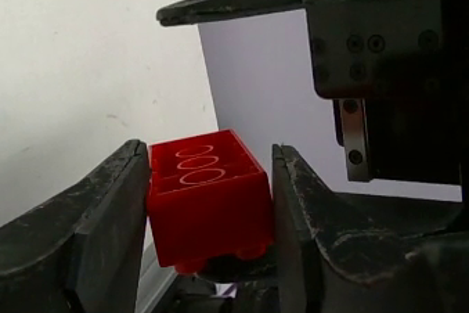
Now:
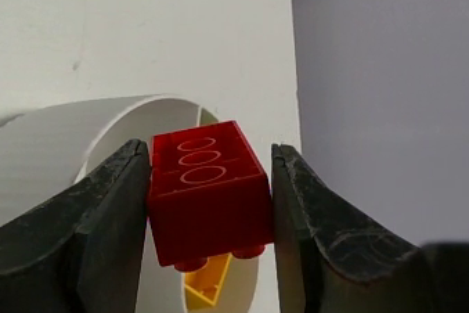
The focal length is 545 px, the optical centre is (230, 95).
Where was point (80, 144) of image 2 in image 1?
out of view
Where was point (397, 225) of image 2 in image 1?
out of view
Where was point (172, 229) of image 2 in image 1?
moved
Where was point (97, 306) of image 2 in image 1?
on the gripper
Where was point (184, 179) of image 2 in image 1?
moved
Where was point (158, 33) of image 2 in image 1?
out of view
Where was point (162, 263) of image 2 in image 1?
on the gripper
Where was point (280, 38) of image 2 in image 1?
out of view
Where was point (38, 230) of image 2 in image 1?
on the gripper
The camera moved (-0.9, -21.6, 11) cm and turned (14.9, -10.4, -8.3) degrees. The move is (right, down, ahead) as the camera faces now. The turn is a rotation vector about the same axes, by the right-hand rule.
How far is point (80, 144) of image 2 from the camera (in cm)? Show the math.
In image 1: out of view, so can't triangulate
Estimated depth ≈ 20.1 cm
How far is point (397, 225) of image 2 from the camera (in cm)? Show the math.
In image 1: out of view, so can't triangulate
Estimated depth ≈ 60.7 cm
